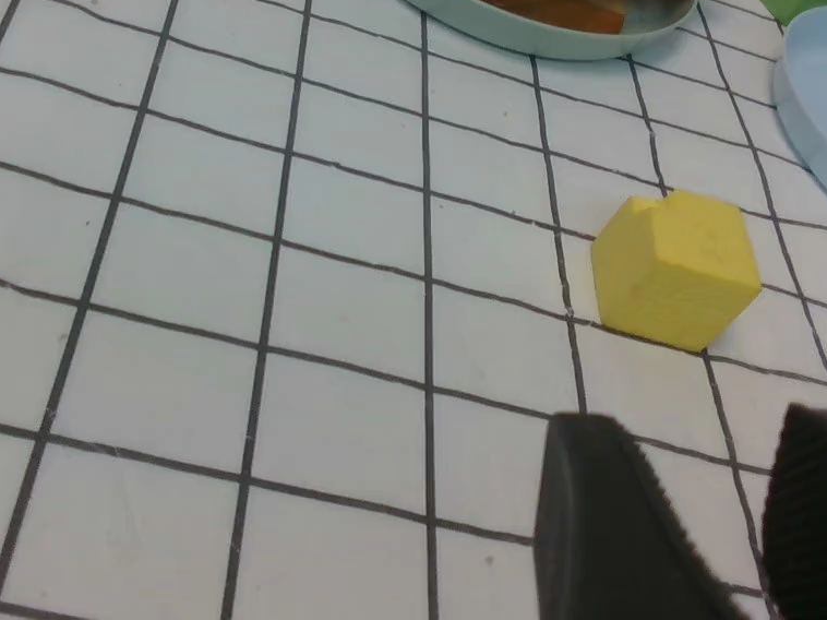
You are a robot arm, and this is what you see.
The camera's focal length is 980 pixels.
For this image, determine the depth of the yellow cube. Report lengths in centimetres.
The yellow cube has a depth from the camera of 28.8 centimetres.

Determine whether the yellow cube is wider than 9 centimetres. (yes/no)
No

